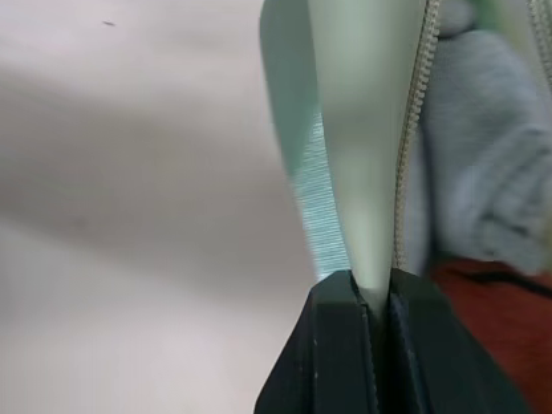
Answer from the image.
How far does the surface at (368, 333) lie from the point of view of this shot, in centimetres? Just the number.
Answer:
7.0
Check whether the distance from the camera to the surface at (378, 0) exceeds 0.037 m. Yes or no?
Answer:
yes
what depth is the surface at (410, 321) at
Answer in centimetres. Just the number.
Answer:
7.2
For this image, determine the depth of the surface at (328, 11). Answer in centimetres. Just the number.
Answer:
8.6
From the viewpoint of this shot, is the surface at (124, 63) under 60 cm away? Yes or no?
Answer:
yes
